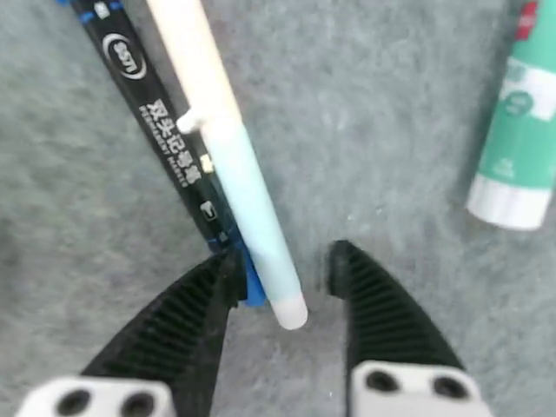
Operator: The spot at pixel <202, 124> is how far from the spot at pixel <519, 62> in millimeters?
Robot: Looks like 86 millimetres.
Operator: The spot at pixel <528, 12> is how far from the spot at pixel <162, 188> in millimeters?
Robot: Looks like 112 millimetres.
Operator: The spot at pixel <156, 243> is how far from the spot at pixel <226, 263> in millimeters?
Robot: Looks like 28 millimetres.
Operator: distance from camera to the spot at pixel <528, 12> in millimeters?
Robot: I'd estimate 102 millimetres.
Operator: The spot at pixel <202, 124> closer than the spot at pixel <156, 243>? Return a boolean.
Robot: True
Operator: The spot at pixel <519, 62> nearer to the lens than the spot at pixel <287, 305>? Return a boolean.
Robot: True
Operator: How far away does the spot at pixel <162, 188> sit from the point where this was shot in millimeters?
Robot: Its depth is about 123 millimetres.
